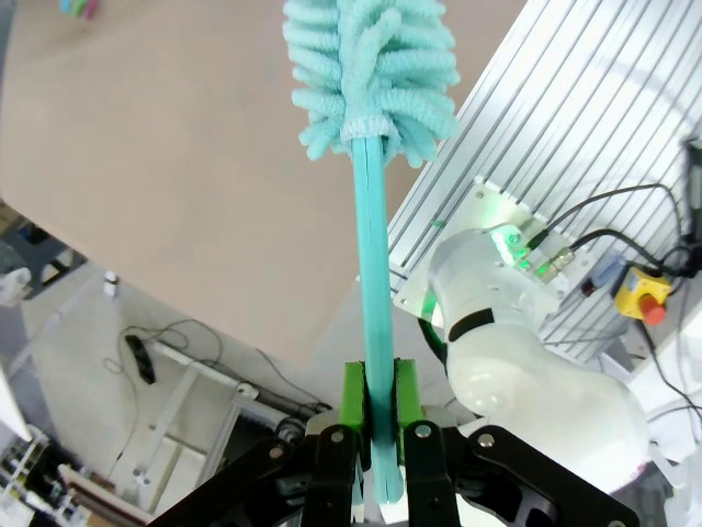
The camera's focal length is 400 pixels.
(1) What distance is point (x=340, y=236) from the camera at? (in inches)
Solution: I'd say 17.3 in.
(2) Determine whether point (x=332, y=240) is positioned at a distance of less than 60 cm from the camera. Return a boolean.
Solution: True
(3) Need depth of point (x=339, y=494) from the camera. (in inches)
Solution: Roughly 3.3 in from the viewpoint.
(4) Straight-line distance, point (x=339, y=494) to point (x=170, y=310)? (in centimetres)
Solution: approx 190.4 cm
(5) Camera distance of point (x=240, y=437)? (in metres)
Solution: It's roughly 1.768 m from the lens.
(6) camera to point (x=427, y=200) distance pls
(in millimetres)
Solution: 551 mm from the camera.
